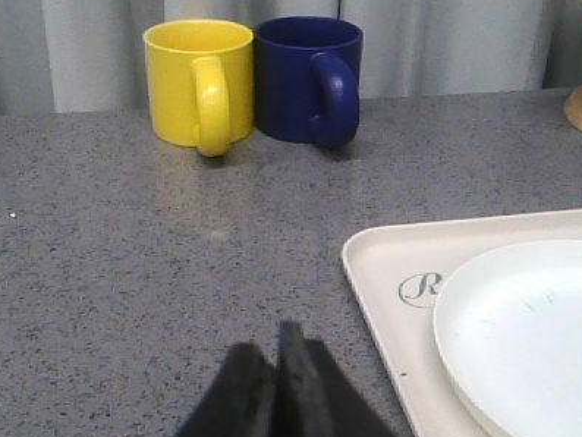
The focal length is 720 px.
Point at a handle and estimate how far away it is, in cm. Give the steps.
Location: (211, 132)
Edge pixels: (210, 57), (212, 155)
Span in pixels = √((212 − 210)² + (155 − 57)²) = 98 px
Physical span ≈ 7.3 cm
Distance = focal length × physical span / span in pixels = 720 × 7.3 / 98 = 53.6 cm
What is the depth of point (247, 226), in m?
0.481
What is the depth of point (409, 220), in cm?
48.7
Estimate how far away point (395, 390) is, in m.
0.350
